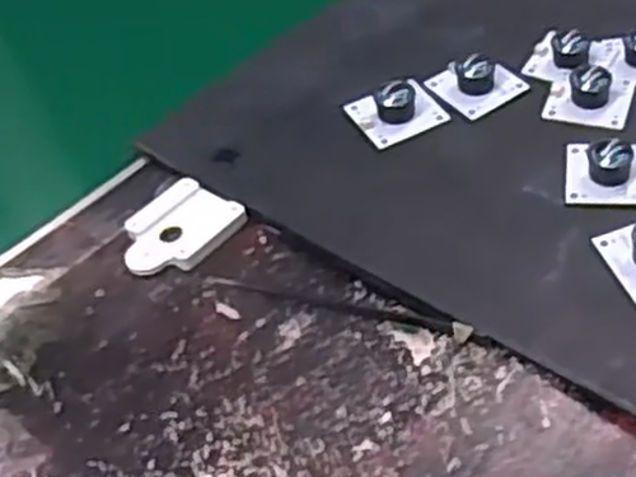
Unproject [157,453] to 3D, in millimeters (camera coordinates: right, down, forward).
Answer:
(-63, 86, 380)

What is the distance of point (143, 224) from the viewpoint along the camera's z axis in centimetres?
46.7

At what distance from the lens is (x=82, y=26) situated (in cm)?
94.3

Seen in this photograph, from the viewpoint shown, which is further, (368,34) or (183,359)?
(368,34)

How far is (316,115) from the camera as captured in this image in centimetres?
50.6

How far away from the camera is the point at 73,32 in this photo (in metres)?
0.943

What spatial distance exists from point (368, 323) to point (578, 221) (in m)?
0.110

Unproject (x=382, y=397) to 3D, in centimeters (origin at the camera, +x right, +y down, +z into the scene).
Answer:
(2.7, 6.6, 38.0)

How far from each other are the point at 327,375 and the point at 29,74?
2.156 ft

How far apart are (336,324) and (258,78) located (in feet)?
0.649

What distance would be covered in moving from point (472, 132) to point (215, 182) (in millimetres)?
134

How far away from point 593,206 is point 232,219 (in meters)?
0.176

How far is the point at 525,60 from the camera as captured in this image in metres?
0.507

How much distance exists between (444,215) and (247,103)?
0.504 ft

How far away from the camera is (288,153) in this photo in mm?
484

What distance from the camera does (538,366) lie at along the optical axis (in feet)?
1.216

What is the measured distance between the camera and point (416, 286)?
1.328 ft

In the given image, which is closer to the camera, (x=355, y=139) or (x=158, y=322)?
(x=158, y=322)

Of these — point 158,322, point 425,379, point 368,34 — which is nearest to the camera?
point 425,379

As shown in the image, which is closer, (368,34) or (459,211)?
(459,211)

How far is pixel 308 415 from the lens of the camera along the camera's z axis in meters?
0.381

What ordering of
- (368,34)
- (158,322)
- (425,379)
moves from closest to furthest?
(425,379)
(158,322)
(368,34)

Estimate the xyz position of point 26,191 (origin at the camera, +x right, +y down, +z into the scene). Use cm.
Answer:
(-30.4, -5.0, 103.6)
